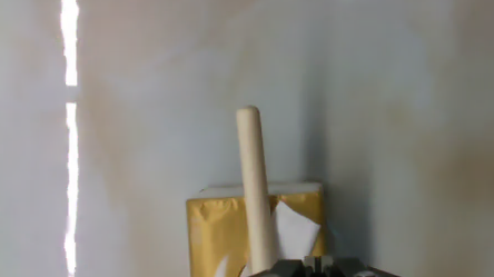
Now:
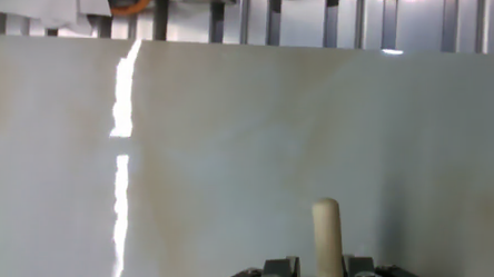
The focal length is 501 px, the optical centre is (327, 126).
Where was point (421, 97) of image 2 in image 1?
[335, 21]
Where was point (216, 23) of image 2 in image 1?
out of view
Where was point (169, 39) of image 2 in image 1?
out of view
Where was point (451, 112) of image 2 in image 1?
[362, 34]
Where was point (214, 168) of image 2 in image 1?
[151, 90]
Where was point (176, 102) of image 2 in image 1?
[112, 31]
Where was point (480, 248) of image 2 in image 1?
[387, 151]
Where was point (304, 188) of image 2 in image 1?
[234, 105]
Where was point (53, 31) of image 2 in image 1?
out of view
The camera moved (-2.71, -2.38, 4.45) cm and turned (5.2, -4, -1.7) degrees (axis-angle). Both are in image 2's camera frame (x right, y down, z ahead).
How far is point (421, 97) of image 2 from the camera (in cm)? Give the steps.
In image 1: (335, 21)
Lens distortion: small
With the camera's turn undone = (335, 21) rotated by (-5.2, 4, 1.7) degrees = (372, 68)
Shift in x = 372 - 421 = -49 px
Pixels from centre = 372 - 327 = 45 px
Depth = (focal length * move right - pixels from centre * move ahead) / shift = (501 * (-2.71) - 45 * 4.45) / (-49) = (-1357.71 - 200.25) / (-49) = -1557.96 / (-49) = 31.8 cm
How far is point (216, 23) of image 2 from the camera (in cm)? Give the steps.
In image 1: out of view, so can't triangulate
Estimated depth ~ 34.4 cm
